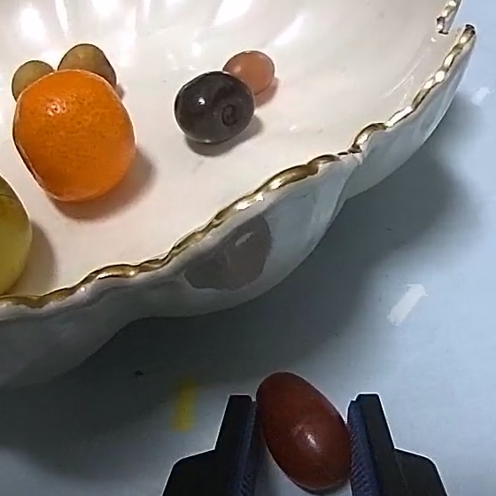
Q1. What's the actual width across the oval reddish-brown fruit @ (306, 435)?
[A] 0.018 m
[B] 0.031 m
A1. A

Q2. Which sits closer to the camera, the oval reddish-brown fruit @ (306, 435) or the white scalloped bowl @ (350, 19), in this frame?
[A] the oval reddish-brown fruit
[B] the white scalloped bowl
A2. A

